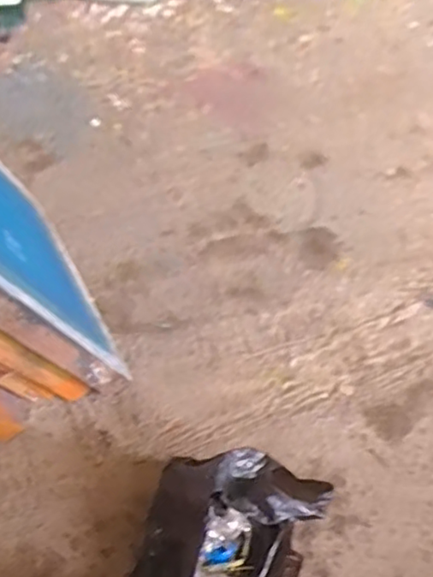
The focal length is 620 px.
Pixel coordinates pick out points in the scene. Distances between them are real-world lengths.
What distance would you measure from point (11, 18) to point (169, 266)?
689 millimetres

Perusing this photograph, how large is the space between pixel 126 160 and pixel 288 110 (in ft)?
0.96

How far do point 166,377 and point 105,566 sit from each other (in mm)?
261

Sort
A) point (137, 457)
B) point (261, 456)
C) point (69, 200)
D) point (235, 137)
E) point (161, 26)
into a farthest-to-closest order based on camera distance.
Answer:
point (161, 26) → point (235, 137) → point (69, 200) → point (137, 457) → point (261, 456)

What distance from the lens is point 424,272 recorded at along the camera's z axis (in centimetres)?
94.7

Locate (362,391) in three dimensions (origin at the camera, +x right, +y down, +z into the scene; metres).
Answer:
(0.186, 0.137, 0.809)

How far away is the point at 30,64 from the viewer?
1183mm

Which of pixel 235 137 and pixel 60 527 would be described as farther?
pixel 235 137

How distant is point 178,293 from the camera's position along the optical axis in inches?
35.27

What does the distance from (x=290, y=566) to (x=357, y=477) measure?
0.16m

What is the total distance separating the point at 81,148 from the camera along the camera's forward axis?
106.6 centimetres

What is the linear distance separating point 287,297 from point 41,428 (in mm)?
388

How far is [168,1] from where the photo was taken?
133.7cm

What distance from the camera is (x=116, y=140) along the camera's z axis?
108.4 cm

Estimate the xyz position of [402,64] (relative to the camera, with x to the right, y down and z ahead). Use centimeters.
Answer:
(31.9, -37.5, 123.9)

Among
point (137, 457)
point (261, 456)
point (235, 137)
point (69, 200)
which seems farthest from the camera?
point (235, 137)

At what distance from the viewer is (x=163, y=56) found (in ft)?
4.05

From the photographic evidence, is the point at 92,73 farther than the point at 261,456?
Yes

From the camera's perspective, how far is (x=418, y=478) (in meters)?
0.74

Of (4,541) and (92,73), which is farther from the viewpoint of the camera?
(92,73)

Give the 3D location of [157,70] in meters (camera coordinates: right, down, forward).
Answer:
(-0.113, -0.374, 1.210)

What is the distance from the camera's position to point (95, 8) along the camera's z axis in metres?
1.31

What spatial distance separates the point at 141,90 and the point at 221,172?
23.7cm
